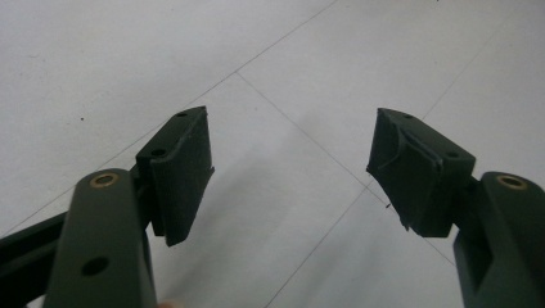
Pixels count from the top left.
The distance from point 230,159 to the bare white table at pixel 289,77 is 2.4 inches.
Measured point to point, point 18,267 and point 93,184 are 0.9 inches apart.
Looking through the camera, point 18,267 is about 2.3 inches away.
Out of point 500,58 and point 93,184, the one further from the camera is point 500,58.
From the viewpoint of this photo, the bare white table at pixel 289,77 is 6.2 inches away.
